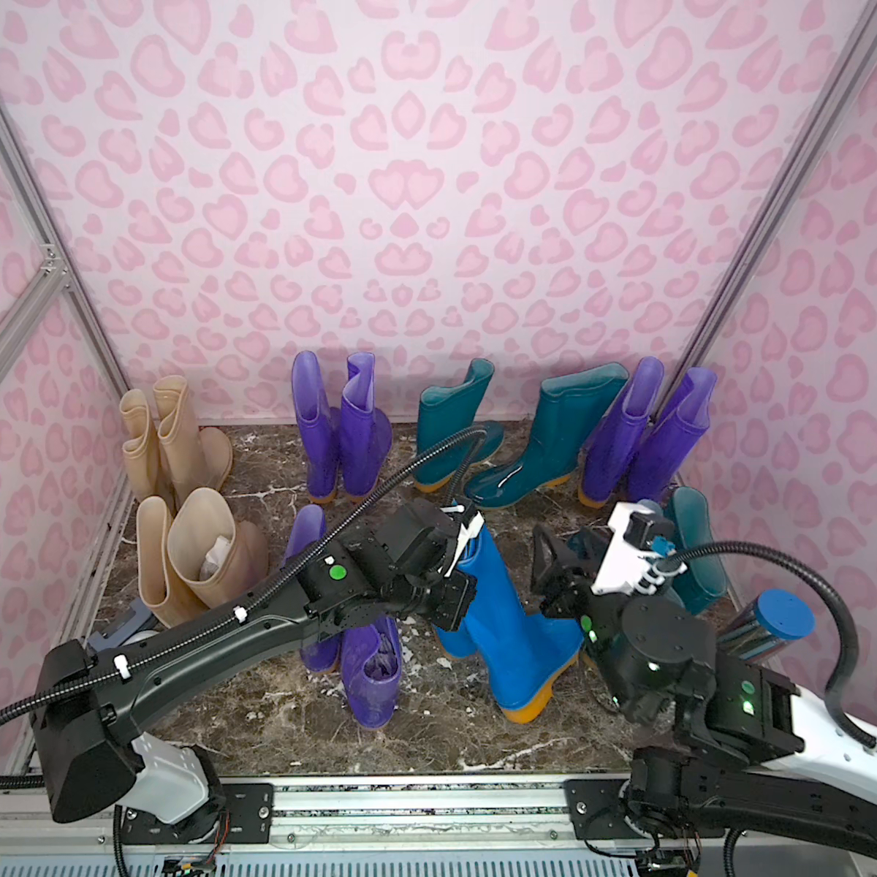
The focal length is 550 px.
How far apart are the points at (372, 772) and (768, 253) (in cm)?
106.4
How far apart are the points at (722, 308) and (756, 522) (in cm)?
39.9
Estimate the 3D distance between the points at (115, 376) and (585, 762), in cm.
110.0
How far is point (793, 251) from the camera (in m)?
0.885
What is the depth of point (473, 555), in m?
0.700
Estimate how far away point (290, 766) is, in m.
0.794
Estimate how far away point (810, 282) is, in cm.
85.8
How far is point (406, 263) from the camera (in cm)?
99.3
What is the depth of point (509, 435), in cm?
120.5
